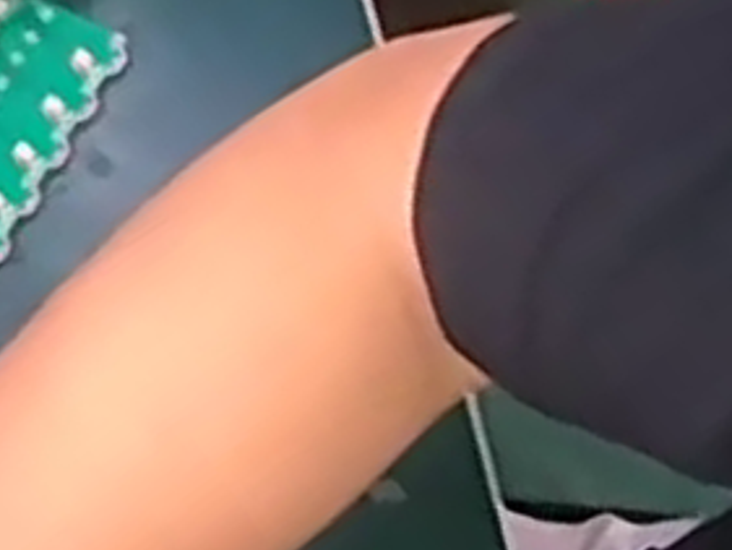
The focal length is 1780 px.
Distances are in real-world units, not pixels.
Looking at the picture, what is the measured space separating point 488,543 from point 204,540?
0.583 feet

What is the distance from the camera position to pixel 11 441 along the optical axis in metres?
0.388

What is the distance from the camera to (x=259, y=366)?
1.258 feet

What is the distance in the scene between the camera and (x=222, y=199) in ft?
1.308

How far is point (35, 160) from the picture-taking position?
58.9 centimetres

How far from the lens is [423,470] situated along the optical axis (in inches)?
21.69

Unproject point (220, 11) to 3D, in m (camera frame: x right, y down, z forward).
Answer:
(-0.049, -0.089, 0.603)

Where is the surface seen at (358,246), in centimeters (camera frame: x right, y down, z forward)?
(-0.2, -0.6, 38.1)

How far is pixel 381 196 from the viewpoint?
0.382 meters

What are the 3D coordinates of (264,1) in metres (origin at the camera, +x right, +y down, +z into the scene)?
(-0.034, -0.093, 0.603)

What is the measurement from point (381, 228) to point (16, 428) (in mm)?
90

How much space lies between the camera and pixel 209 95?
59.5 centimetres

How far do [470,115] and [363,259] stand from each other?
0.041 m

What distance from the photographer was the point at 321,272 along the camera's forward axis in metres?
0.382

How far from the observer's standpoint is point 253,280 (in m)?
0.387
